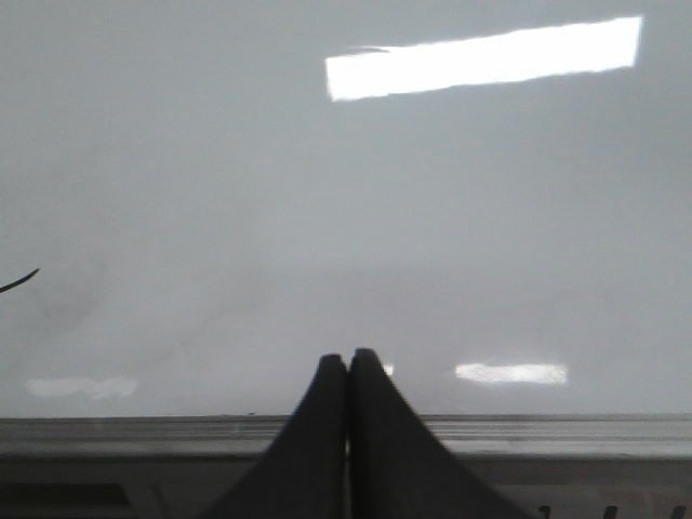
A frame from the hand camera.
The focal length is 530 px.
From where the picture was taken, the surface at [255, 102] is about 29.2 cm away.
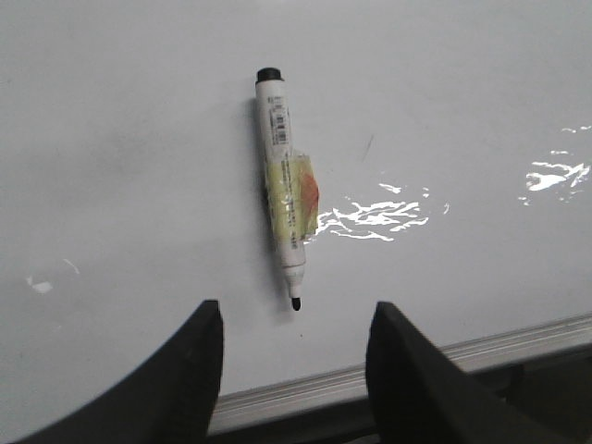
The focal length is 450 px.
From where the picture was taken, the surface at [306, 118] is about 26.3 cm away.
